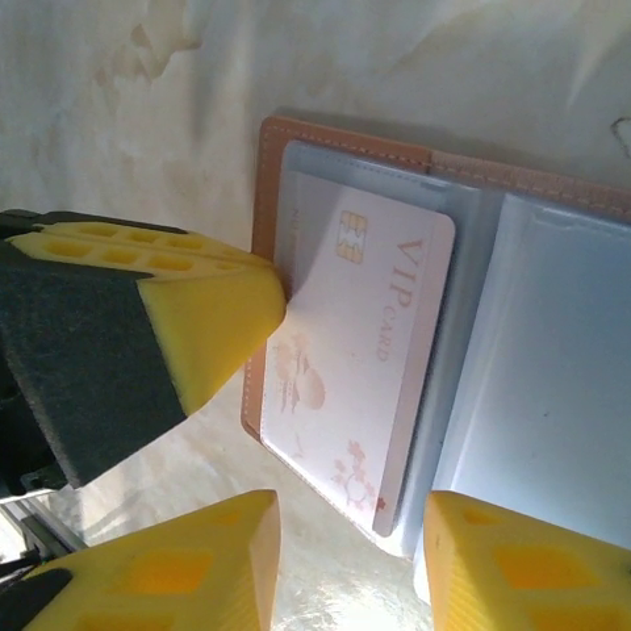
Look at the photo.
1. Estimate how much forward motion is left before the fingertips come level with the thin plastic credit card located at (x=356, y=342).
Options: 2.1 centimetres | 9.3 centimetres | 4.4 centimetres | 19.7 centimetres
4.4 centimetres
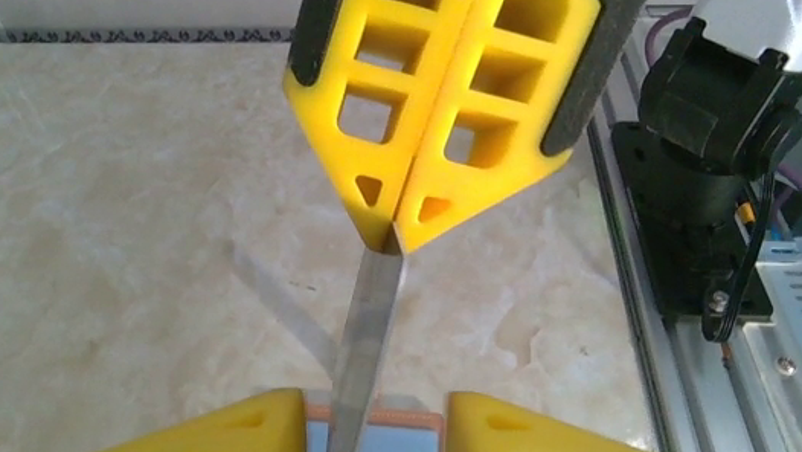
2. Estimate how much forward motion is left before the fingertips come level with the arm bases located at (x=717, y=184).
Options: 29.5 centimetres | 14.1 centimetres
29.5 centimetres
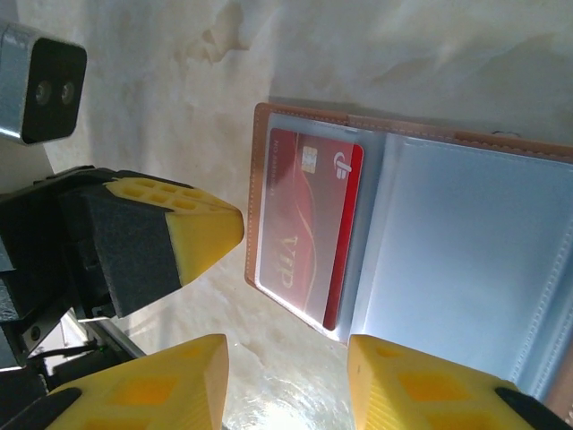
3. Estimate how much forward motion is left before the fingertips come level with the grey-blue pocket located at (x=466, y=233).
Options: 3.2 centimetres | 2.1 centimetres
3.2 centimetres
